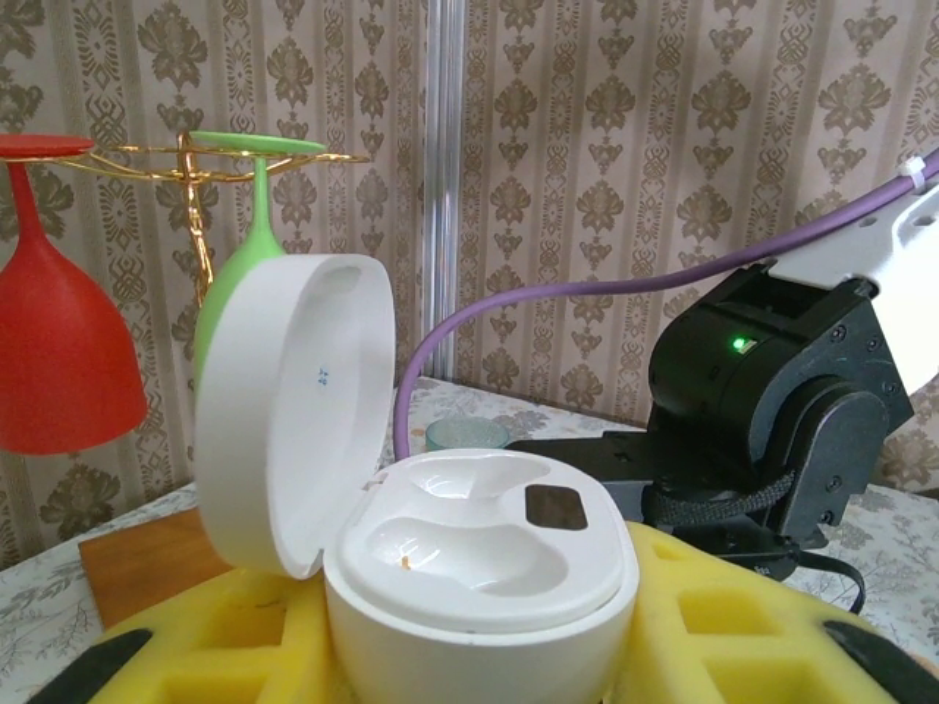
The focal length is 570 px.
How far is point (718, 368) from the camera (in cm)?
21.4
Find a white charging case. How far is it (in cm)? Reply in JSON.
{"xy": [480, 571], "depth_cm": 6.6}
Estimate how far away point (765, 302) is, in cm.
23.1
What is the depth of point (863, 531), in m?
0.570
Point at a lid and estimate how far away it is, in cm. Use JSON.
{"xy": [298, 373], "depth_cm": 8.0}
